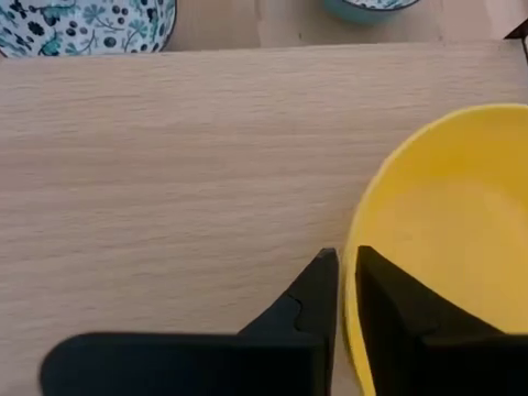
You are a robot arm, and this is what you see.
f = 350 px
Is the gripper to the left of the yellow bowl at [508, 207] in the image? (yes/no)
Yes.
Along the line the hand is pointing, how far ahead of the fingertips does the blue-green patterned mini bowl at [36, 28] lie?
17.1 centimetres.
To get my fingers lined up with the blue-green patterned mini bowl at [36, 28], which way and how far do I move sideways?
19.9 centimetres to the left.
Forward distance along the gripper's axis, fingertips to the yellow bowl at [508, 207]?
3.4 centimetres.
